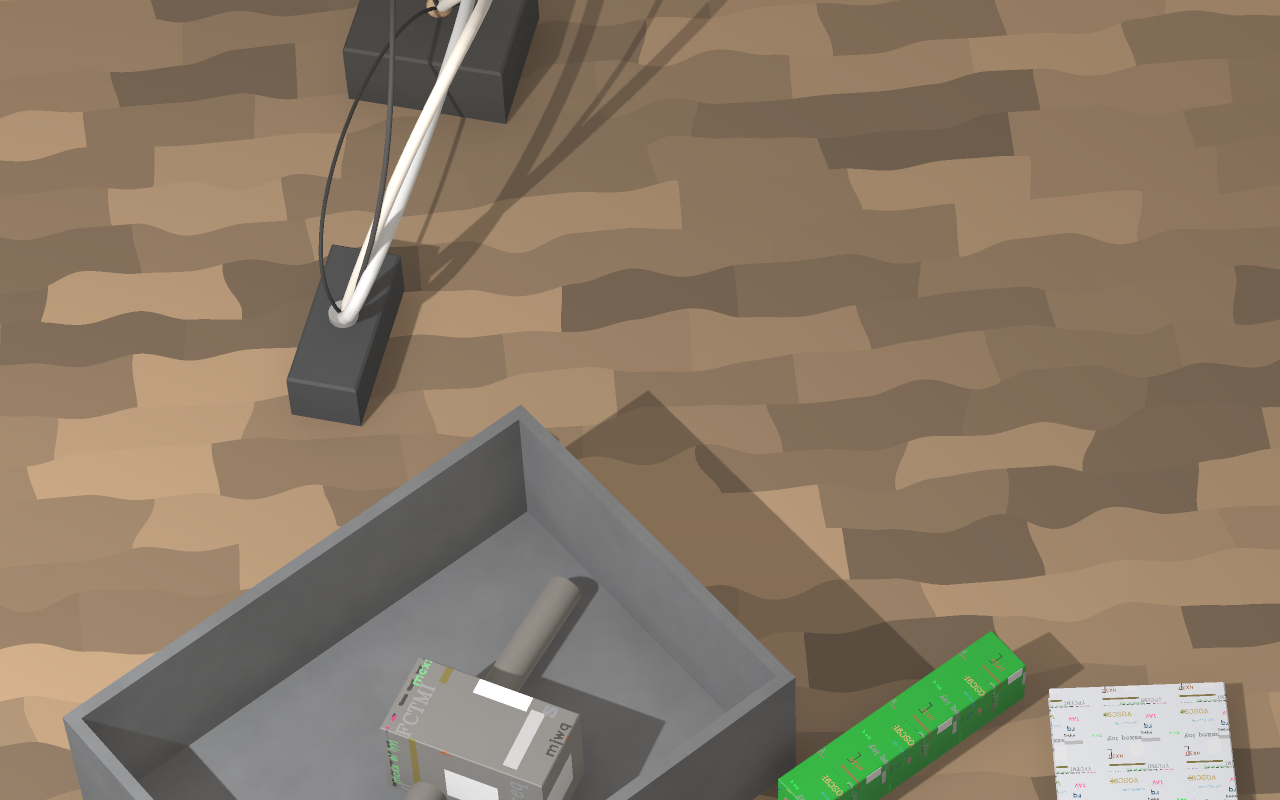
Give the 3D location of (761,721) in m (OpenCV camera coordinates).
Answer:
(0.083, 0.220, 3.197)

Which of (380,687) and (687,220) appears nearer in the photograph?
(380,687)

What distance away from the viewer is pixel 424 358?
3500 millimetres

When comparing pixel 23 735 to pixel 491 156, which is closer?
pixel 23 735

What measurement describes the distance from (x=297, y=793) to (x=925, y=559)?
0.485m

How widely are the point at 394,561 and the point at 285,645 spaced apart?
0.325 feet

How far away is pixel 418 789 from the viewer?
3252mm

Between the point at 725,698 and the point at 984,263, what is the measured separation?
0.442 meters

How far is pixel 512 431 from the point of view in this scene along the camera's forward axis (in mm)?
3323

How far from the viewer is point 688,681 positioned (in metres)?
3.325

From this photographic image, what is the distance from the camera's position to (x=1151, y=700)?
3.292m

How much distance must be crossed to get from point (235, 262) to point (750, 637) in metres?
0.584

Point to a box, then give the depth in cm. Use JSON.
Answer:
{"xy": [479, 739], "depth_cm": 321.1}

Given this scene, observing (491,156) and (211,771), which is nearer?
(211,771)

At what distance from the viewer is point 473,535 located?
338.4 cm

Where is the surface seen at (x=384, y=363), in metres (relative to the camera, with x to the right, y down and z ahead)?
(-0.191, -0.027, 3.498)

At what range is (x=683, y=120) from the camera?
11.887 ft

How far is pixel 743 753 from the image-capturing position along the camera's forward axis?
10.536 feet
